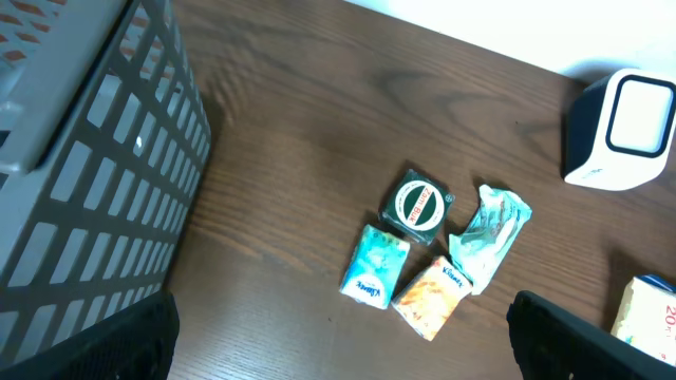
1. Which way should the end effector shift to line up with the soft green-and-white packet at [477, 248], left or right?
My answer: right.
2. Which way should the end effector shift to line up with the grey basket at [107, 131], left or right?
My answer: left.
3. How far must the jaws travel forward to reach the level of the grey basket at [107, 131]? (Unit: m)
It's 0.087 metres.
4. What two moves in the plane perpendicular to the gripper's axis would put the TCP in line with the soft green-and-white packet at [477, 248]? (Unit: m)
You'd move 0.145 metres right and 0.143 metres down.
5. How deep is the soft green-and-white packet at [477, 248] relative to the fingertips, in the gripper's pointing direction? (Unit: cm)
22.8 centimetres forward.
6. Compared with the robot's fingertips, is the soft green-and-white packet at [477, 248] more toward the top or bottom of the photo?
The soft green-and-white packet at [477, 248] is nearer the top of the photo than the robot's fingertips.
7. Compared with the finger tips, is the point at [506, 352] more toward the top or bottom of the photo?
The point at [506, 352] is closer to the bottom edge than the finger tips.
